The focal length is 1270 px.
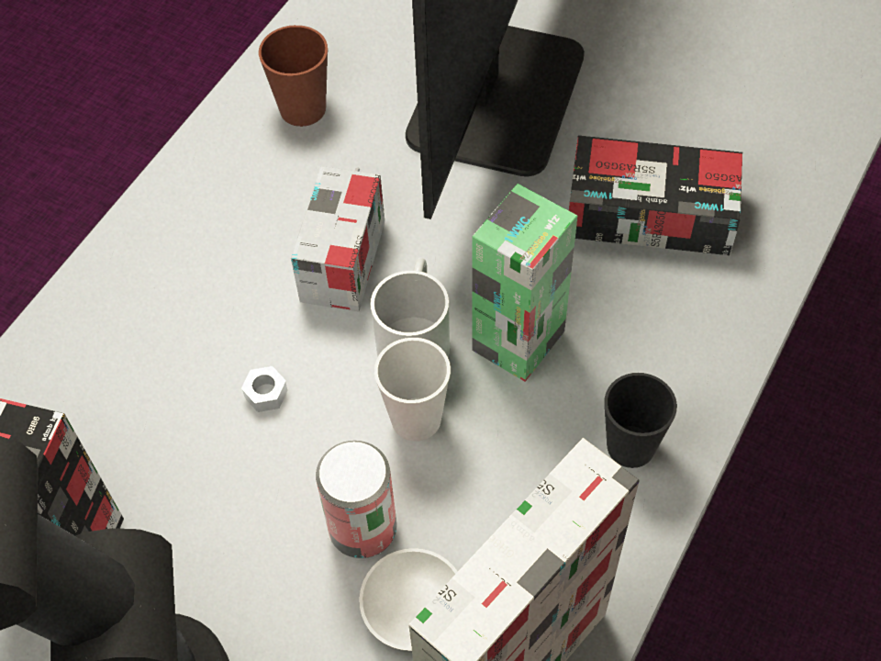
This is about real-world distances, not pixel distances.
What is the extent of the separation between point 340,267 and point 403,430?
0.585 ft

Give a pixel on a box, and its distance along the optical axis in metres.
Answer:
(521, 281), 1.164 metres

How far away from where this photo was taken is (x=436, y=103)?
1202mm

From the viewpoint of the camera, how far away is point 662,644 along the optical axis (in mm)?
1856

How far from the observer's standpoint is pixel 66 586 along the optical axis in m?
0.871

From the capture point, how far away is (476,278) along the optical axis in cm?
121.1

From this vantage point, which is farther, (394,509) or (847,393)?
(847,393)

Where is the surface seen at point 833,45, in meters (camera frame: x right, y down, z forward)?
(0.478, -0.346, 1.549)

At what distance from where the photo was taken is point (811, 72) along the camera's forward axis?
152.7cm

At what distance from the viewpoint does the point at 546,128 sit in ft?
4.840

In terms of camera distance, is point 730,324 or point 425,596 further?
point 730,324

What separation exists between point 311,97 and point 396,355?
380mm

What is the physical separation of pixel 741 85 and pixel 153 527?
2.778ft

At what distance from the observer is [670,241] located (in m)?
1.381

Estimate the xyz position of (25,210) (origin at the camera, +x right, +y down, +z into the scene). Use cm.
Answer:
(-75.3, -21.7, 231.1)

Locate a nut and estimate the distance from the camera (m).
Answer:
[260, 380], 1.303 m

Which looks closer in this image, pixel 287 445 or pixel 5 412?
pixel 5 412

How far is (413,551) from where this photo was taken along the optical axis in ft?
3.888

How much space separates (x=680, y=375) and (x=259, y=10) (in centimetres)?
156.6
